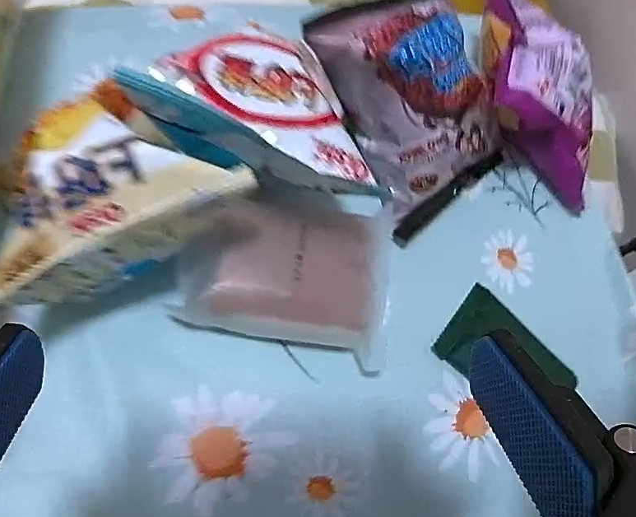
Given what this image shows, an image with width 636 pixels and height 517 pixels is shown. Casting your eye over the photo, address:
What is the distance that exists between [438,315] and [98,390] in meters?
0.187

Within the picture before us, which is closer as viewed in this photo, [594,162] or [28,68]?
[28,68]

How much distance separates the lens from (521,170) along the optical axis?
1.125 ft

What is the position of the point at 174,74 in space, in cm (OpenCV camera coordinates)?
(-6.0, -7.8, 19.9)

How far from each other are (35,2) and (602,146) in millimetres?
803

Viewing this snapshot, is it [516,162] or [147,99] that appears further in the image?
[516,162]

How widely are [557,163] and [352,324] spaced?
18.7 centimetres

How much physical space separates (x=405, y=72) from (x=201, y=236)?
0.449 feet

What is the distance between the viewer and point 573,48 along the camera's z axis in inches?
11.51

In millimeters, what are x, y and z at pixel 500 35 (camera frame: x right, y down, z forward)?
(125, -142, 299)

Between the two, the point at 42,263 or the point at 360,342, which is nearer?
the point at 42,263

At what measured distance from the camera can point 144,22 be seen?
32.1 cm

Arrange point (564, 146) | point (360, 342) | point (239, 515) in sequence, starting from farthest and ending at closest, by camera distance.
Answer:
point (564, 146) → point (360, 342) → point (239, 515)

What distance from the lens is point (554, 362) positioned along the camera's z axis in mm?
287

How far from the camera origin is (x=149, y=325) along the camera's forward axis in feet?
0.790

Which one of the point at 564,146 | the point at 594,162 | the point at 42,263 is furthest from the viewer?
the point at 594,162

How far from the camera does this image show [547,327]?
30.2 cm

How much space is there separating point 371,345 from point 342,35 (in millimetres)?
167

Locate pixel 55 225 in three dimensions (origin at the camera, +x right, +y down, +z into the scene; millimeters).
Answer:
(-101, -11, 179)

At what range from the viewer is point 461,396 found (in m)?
0.272

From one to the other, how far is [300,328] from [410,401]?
0.254 ft

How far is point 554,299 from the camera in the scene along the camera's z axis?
1.021 feet

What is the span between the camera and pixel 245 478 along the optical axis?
22.7 centimetres
